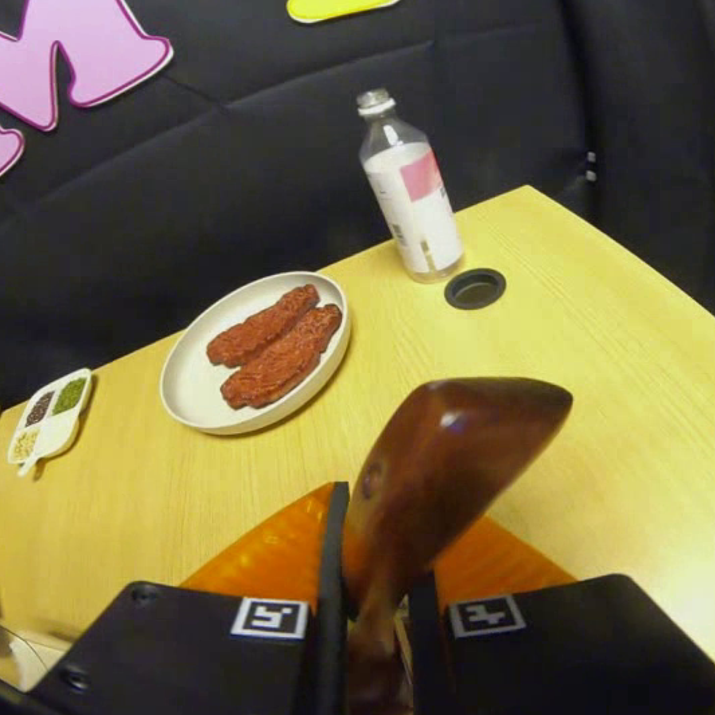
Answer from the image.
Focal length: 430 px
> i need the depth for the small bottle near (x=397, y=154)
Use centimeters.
Roughly 31.6 cm
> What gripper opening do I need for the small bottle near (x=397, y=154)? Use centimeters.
Roughly 5.7 cm
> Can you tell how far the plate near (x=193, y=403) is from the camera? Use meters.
Roughly 0.354 m
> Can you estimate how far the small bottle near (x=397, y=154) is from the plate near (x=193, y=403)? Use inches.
Roughly 11.7 in
